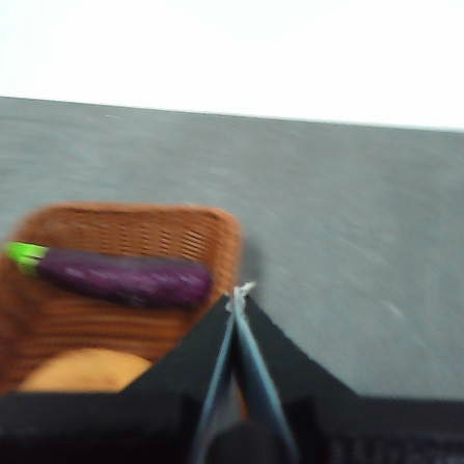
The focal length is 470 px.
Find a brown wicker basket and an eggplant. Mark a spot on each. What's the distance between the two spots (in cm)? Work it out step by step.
Brown wicker basket: at (11, 321), depth ≈ 35.9 cm
Eggplant: at (136, 281), depth ≈ 34.2 cm
Offset across the image ≈ 10.3 cm
Depth offset = 35.9 - 34.2 = 1.7 cm
Distance = sqrt(offset across the image^2 + depth offset^2) = sqrt(10.3^2 + 1.7^2) = 10.4 cm
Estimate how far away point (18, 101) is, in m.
0.774
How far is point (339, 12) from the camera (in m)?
0.631
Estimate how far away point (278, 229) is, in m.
0.505
